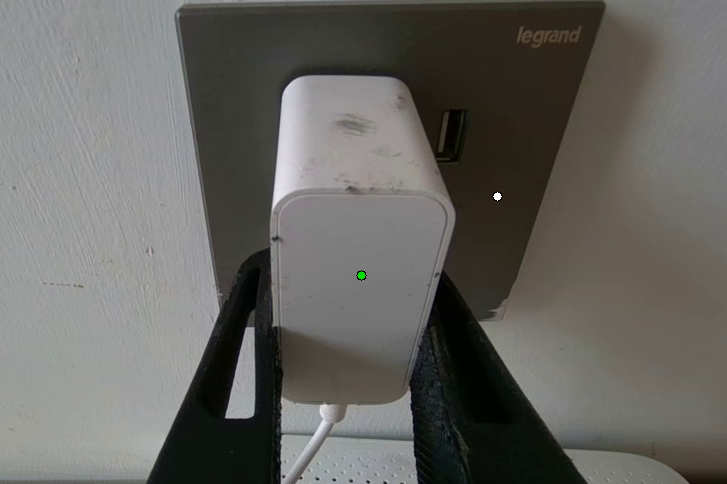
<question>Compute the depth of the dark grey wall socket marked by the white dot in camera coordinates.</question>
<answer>138 mm</answer>
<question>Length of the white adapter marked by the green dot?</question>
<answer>74 mm</answer>
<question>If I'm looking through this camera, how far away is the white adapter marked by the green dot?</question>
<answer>93 mm</answer>
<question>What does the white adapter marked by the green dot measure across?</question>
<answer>31 mm</answer>
